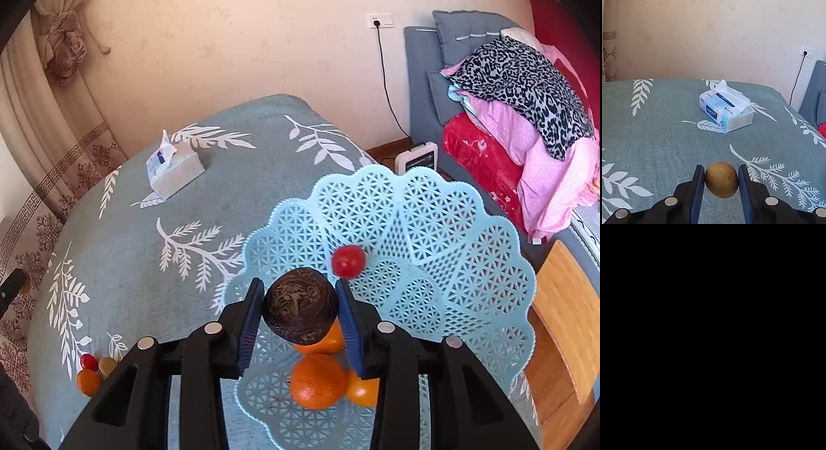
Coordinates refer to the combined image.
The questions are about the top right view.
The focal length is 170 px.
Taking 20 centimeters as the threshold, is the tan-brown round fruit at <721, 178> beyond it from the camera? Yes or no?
No.
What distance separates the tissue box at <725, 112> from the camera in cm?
39.1 centimeters.
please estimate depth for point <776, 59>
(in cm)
128.8 centimeters.
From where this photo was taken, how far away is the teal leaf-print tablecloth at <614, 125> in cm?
35.3 centimeters.
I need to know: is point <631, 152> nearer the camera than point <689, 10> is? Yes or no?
Yes.
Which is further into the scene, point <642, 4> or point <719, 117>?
Point <642, 4>.
